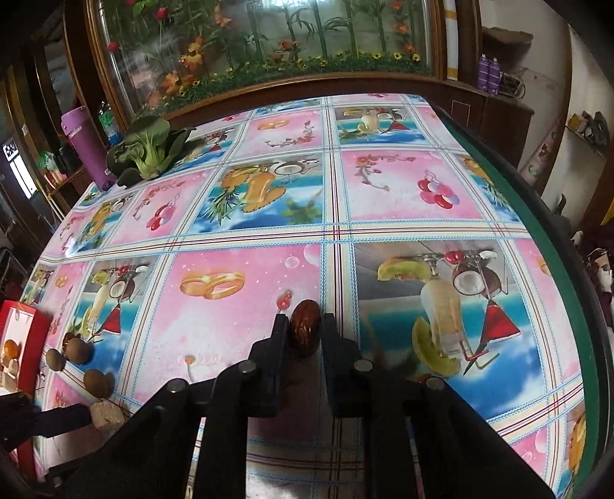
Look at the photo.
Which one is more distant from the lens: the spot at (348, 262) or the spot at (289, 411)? the spot at (348, 262)
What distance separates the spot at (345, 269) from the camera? 147 millimetres
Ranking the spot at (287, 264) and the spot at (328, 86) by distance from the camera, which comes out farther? the spot at (328, 86)
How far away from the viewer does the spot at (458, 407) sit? 52 millimetres
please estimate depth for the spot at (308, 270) 151 millimetres
